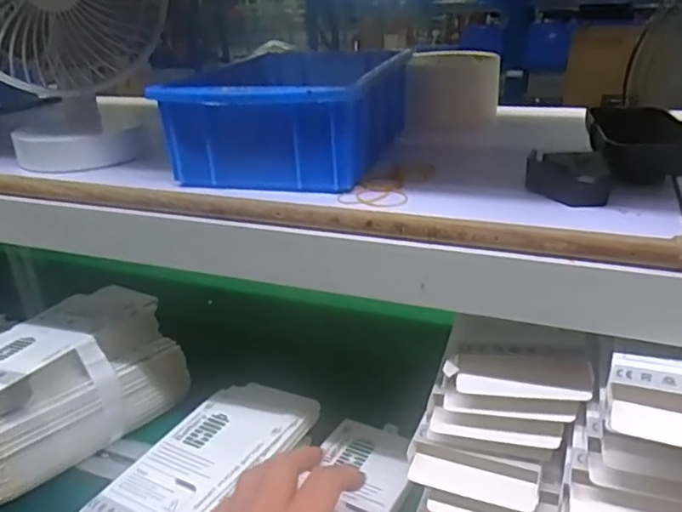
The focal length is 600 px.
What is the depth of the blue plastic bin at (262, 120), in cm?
41.7
